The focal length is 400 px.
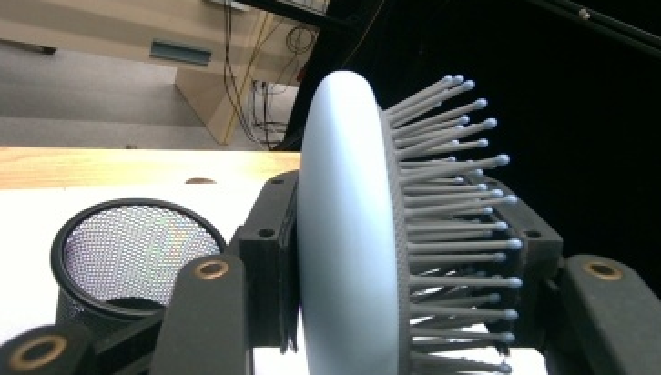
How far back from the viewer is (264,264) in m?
0.079

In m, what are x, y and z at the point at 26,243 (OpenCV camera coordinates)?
(-0.230, 0.042, 0.303)

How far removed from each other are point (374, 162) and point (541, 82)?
1211mm

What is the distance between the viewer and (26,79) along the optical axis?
1.550 metres

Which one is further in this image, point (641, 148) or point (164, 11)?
point (164, 11)

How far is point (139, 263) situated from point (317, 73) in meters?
1.267

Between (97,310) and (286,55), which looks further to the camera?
(286,55)

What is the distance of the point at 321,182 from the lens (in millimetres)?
77

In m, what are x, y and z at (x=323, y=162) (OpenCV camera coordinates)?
(-0.001, -0.005, 0.077)

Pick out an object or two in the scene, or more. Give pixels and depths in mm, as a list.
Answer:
- grey bristles [448,235]: 85 mm

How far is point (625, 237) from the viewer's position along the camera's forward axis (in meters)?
0.965

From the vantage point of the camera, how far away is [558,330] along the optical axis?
7.6cm

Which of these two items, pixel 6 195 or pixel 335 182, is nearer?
pixel 335 182

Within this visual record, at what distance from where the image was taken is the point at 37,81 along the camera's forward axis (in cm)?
157.3

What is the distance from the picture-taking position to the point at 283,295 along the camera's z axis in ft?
0.266

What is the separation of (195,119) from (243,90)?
351 mm

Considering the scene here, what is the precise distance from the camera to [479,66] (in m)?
1.249

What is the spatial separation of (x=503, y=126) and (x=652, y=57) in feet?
1.300
